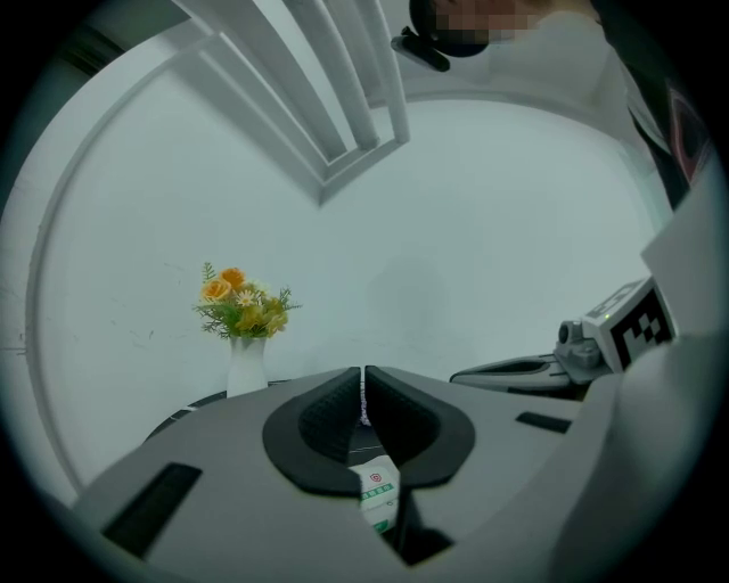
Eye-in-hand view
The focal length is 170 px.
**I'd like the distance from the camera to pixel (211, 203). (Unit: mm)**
380 mm.

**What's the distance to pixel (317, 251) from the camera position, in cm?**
88 cm.

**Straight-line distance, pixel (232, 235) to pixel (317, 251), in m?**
0.45 m.

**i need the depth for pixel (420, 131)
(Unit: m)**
0.81 m.

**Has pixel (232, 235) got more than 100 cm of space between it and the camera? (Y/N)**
N.

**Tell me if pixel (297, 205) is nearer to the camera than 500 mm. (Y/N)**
N.

